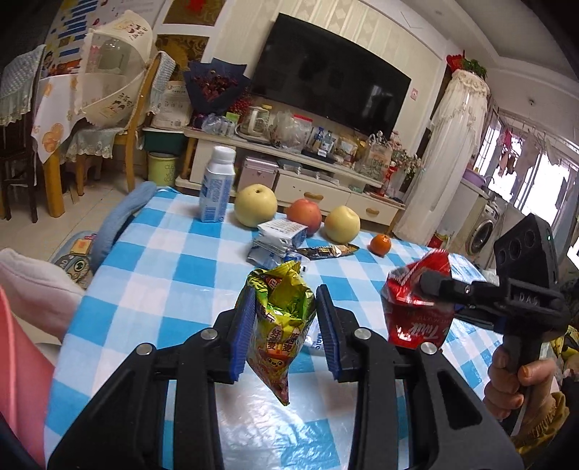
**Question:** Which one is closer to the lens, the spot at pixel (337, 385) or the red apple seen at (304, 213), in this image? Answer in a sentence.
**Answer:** That would be the spot at pixel (337, 385).

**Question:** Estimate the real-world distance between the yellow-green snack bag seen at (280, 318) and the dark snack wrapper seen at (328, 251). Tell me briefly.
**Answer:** About 0.320 metres apart.

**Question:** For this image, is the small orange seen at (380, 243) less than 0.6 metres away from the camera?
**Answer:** yes

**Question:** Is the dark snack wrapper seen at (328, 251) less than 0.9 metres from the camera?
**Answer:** yes

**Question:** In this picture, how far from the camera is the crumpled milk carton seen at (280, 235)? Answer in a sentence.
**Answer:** I'd estimate 0.311 metres.

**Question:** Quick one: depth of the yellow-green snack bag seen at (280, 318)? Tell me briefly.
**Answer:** Roughly 0.107 metres from the viewpoint.

